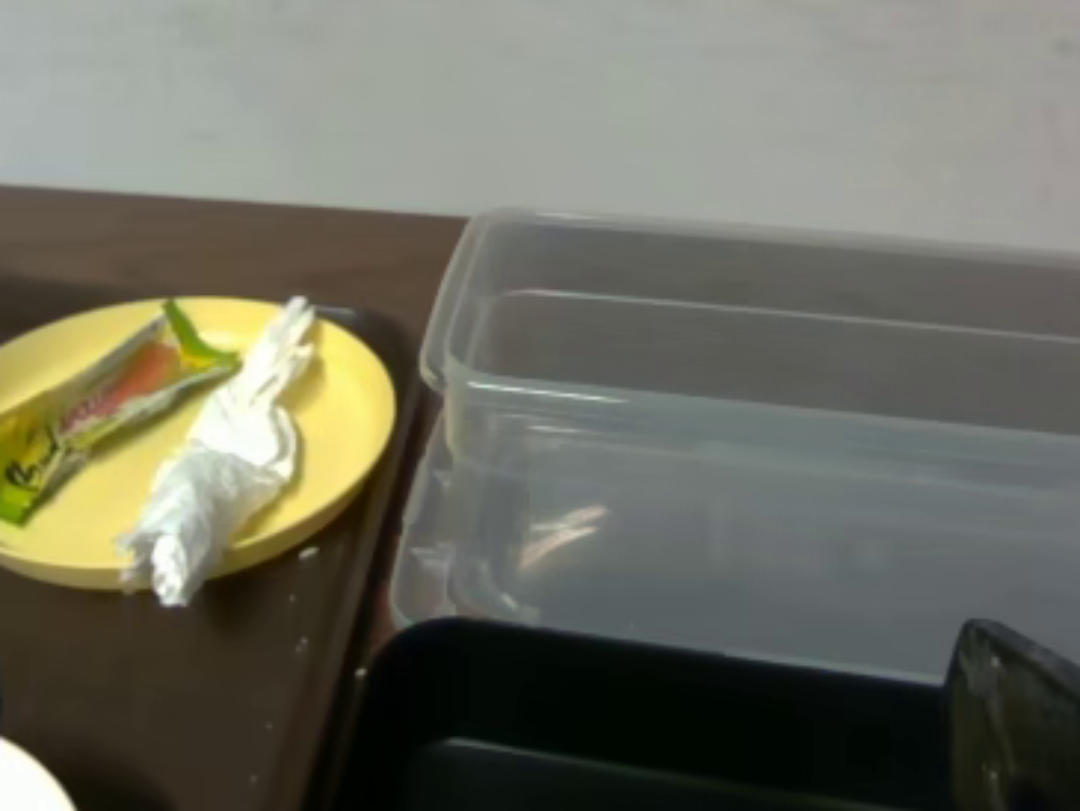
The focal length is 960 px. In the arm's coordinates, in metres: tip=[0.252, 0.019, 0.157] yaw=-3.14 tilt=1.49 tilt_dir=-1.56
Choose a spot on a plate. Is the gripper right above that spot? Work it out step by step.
Plate: at (60, 549)
Where the gripper would land: below the image
Gap right in the image ≈ -0.144 m
Gap up in the image ≈ 0.195 m
Image right, in the arm's axes = (cos(yaw), sin(yaw)) = (cos(-3.14), sin(-3.14)) = (-1.000, -0.002)
Image up, in the arm's axes = (-sin(yaw), cos(yaw)) = (0.002, -1.000)
Move = gap right · image right + gap up · image up = -0.144 · (-1.000, -0.002) + 0.195 · (0.002, -1.000) = (0.144, -0.195) m
Target = tip + move = (0.252, 0.019) + (0.144, -0.195) = (0.396, -0.176) m
Distance to move = √(0.144² + (-0.195)²) = 0.242 m
Lined up (within 0.02 m)? 0.242 ≥ 0.02, so no
